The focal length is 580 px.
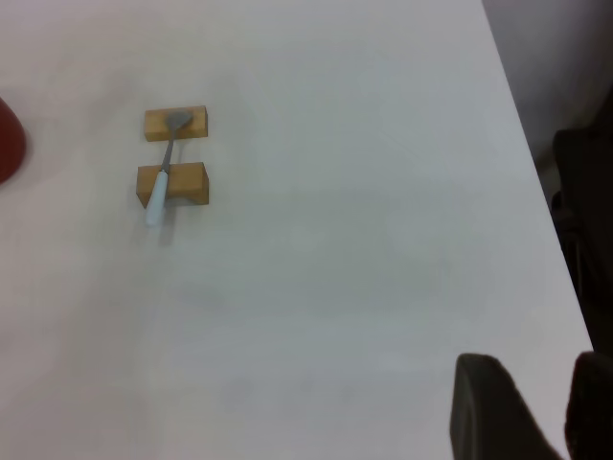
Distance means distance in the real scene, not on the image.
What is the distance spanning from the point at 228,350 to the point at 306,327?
67 millimetres

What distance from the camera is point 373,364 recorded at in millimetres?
471

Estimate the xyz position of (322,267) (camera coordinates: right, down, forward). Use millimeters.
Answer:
(18, 29, 515)

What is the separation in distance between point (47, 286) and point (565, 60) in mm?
795

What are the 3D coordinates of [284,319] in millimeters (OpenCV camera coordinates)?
(-14, 71, 492)

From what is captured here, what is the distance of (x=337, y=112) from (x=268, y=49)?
0.118 meters

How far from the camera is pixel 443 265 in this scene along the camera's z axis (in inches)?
20.20

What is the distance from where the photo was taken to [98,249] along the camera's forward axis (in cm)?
52.9

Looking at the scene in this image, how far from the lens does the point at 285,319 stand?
0.492m

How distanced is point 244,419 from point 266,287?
0.368ft

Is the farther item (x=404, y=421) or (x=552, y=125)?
(x=552, y=125)

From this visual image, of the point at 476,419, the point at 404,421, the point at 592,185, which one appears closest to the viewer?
the point at 476,419

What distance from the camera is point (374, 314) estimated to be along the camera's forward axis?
1.614 ft

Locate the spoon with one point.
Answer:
[157, 196]

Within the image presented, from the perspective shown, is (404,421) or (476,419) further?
(404,421)

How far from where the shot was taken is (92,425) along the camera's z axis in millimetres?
453

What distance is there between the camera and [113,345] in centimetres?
48.4

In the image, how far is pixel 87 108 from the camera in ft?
2.006
